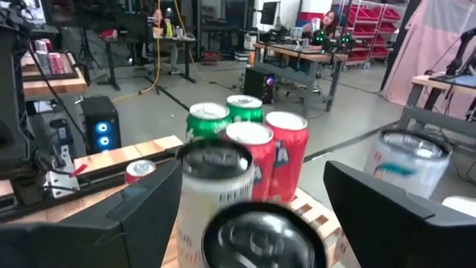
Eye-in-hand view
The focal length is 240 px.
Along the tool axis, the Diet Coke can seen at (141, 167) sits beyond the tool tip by 0.335 metres.
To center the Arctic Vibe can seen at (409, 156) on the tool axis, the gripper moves 0.128 metres right and 0.030 metres down.
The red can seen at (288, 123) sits 0.312 metres from the camera.
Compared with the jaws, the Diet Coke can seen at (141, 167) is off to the left.
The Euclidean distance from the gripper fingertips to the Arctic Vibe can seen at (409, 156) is 0.153 metres.
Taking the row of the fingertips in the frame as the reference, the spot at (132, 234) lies below it.
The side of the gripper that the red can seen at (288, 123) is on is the right.
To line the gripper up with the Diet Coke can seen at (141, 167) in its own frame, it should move 0.202 metres left and 0.183 metres down.
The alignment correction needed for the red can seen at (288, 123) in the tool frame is 0.057 metres right and 0.044 metres down.
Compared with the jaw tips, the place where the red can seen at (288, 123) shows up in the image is higher.
